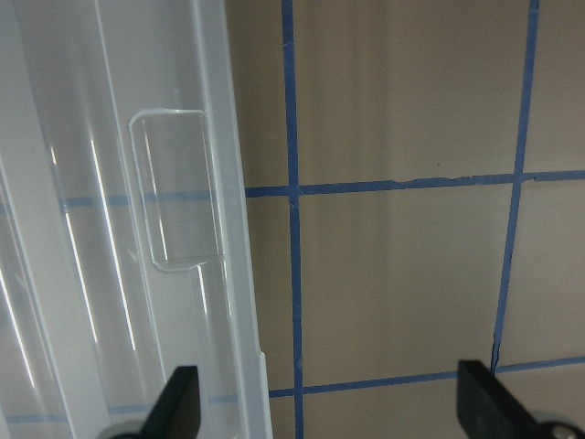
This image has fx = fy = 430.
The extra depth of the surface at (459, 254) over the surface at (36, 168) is eight centimetres.
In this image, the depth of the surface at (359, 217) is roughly forty-four centimetres.
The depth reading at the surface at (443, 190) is forty-four centimetres.
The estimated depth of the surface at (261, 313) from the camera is forty-six centimetres.
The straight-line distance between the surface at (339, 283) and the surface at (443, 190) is fifteen centimetres.
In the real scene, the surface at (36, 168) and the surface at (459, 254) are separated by forty-three centimetres, point to point.
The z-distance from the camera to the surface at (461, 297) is forty-eight centimetres.
